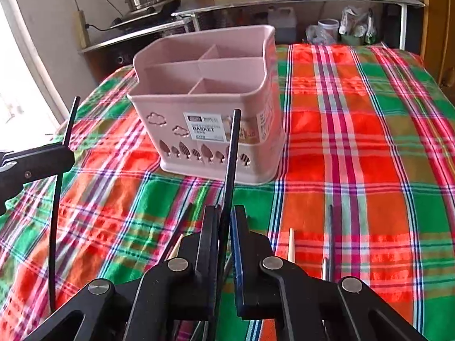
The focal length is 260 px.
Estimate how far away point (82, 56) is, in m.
1.298
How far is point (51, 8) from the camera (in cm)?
101.3
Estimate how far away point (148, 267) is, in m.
0.220
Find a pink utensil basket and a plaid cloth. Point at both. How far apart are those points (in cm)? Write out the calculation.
Pink utensil basket: pixel (194, 78), depth ≈ 26.1 cm
Plaid cloth: pixel (378, 145), depth ≈ 26.0 cm
Difference in the image plane ≈ 22.5 cm
Depth difference = 26.1 - 26.0 = 0.1 cm
Total distance = √(difference in the image plane² + depth difference²) = √(22.5² + 0.1²) = 22.5 cm
